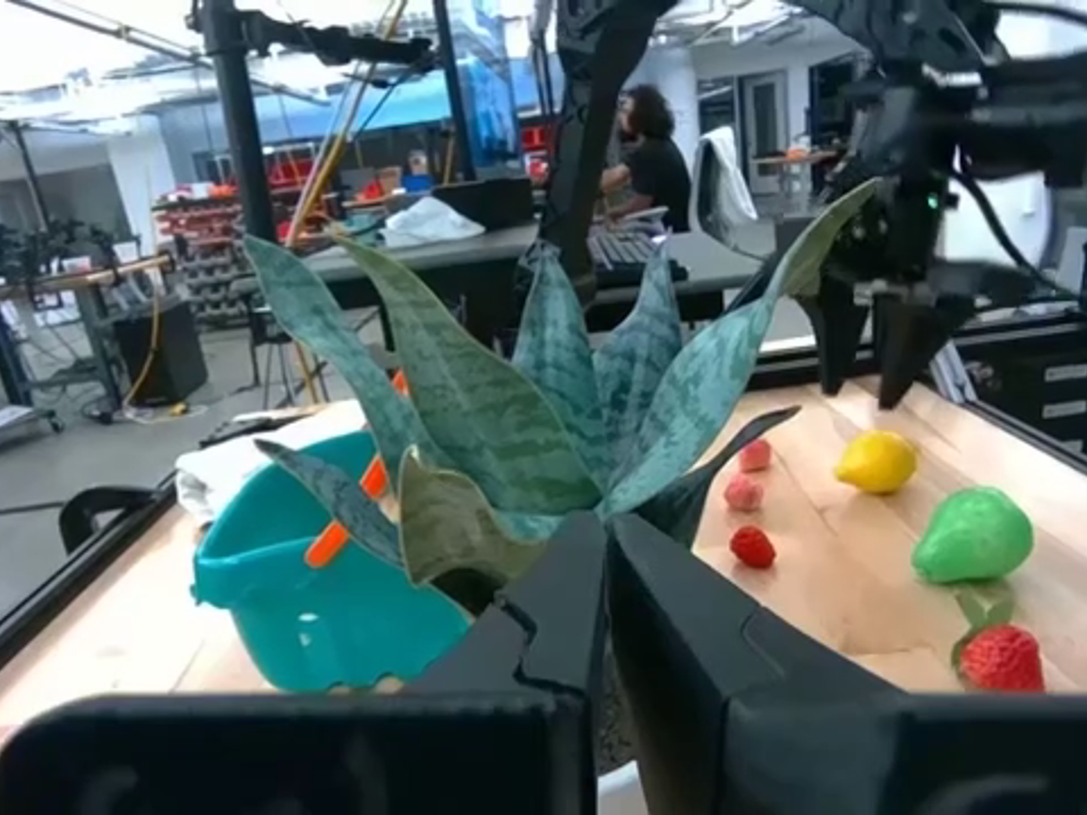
- Is the lemon's center x pixel coordinate greater than the orange handle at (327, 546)'s?
- yes
- Which side of the image centre is crowded by the lemon, left or right?
- right
- If this scene were split into depth-ordered layers for compositing, would the layer for the lemon sit above the layer for the orange handle?
- no
- For a grab at the centre of this view, which way should the robot correct to get the orange handle, left or right?
- left
